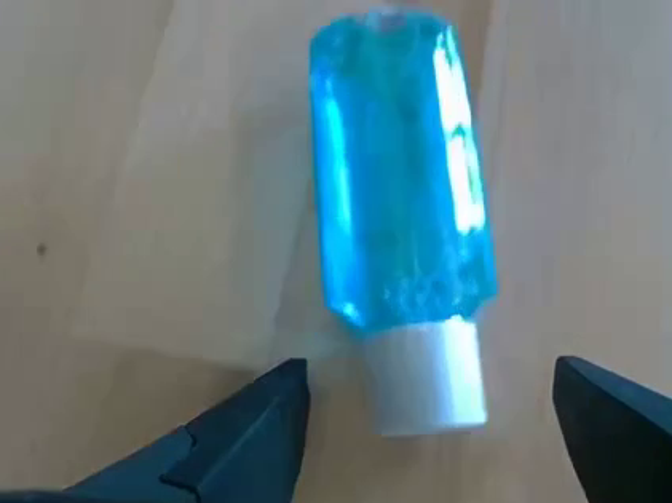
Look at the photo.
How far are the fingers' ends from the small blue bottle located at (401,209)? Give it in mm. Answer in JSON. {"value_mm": 36}
